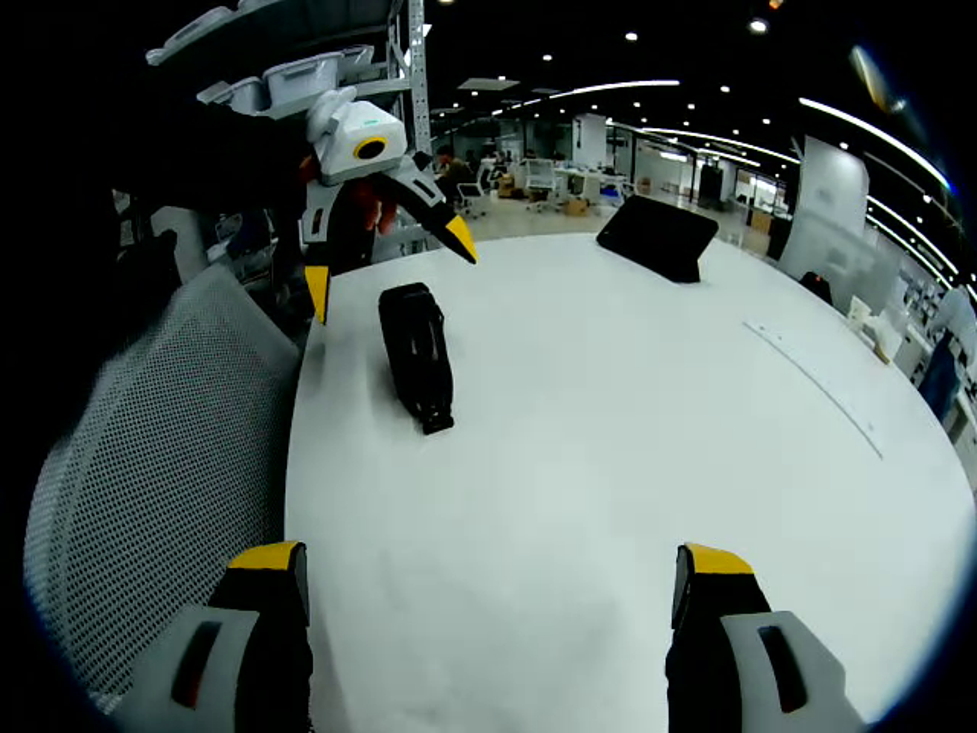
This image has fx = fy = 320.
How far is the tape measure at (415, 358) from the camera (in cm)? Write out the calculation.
True size ≈ 4.4 cm
Edge pixels: (389, 364), (446, 353)
Size in the image = √((446 - 389)² + (364 - 353)²) = 58 px
Distance = focal length · true size / size in the image = 320 · 4.4 / 58 = 24.3 cm
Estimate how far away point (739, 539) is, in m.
0.15
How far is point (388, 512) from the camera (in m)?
0.18
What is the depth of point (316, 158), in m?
0.20
